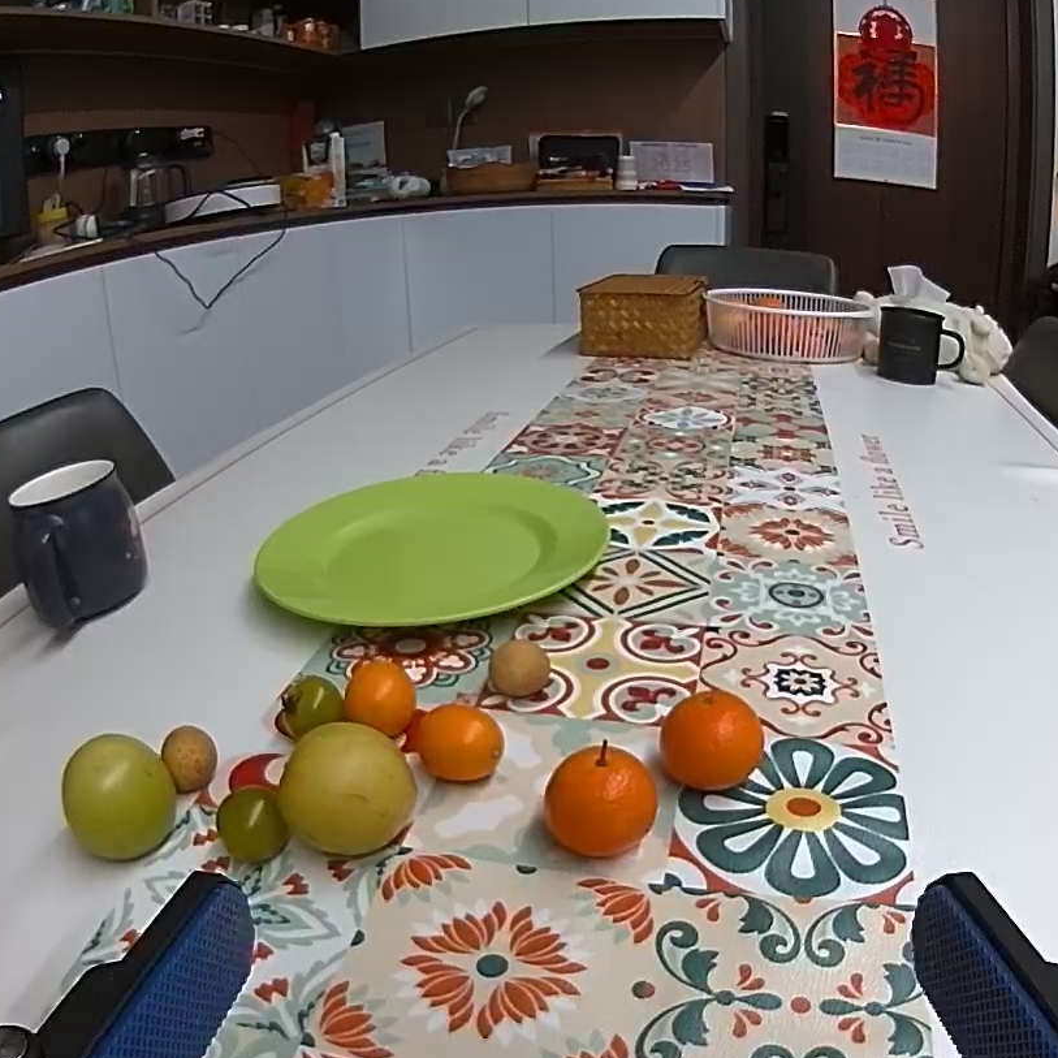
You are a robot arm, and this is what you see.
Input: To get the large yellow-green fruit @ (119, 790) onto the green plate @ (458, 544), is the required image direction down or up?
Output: up
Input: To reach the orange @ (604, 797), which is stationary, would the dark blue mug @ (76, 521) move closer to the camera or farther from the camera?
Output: closer
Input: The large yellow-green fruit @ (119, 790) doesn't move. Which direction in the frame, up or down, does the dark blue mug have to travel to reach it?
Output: down
